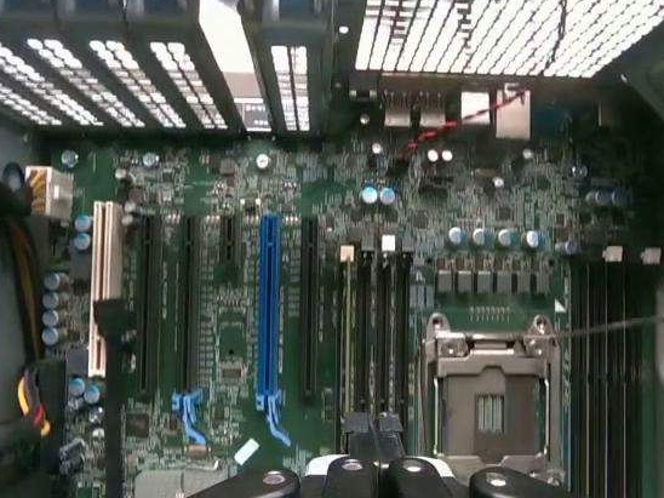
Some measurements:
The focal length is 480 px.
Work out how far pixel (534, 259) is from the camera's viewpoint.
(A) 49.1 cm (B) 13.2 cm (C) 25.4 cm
C

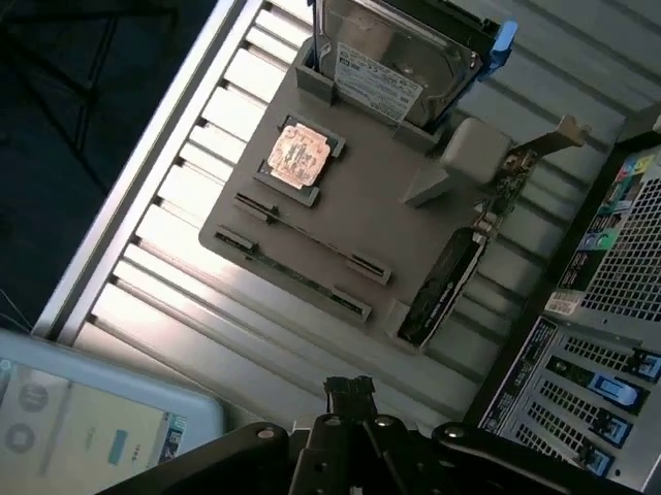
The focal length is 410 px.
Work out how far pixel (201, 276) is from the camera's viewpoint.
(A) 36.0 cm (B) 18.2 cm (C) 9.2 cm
A

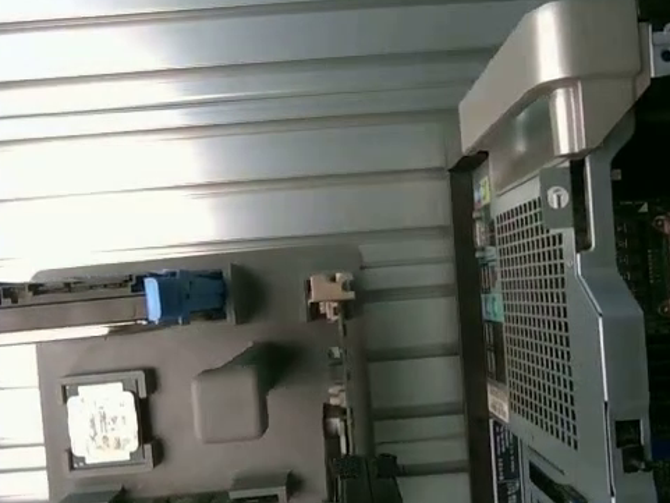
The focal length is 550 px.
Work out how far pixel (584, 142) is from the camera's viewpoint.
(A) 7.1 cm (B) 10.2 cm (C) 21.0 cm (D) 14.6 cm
C

